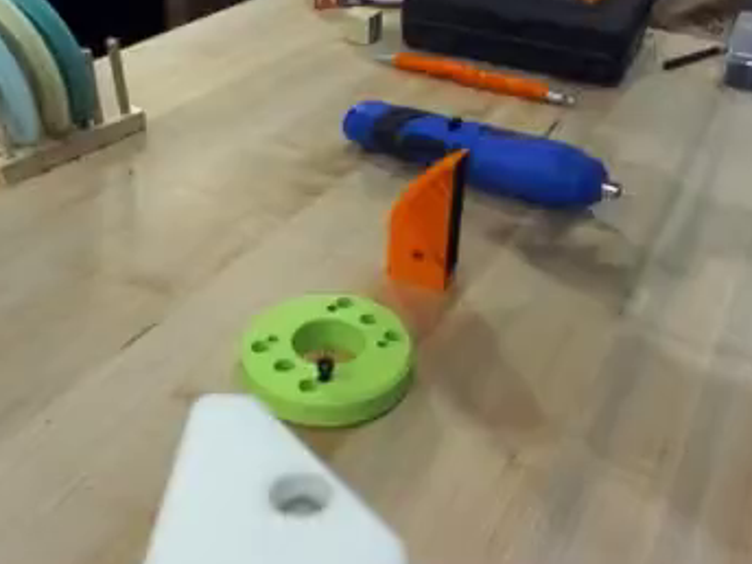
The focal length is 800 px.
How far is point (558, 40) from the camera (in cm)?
76.8
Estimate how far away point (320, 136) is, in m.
0.655
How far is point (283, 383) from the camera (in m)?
0.386
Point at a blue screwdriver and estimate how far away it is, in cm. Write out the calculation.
Pixel: (532, 169)
Edges: (343, 122), (619, 191)
Span in pixels = sqrt((619 - 343)^2 + (191 - 122)^2) = 284 px
Real span ≈ 21.5 cm
Depth = focal length * real span / span in pixels = 800 * 21.5 / 284 = 60.6 cm
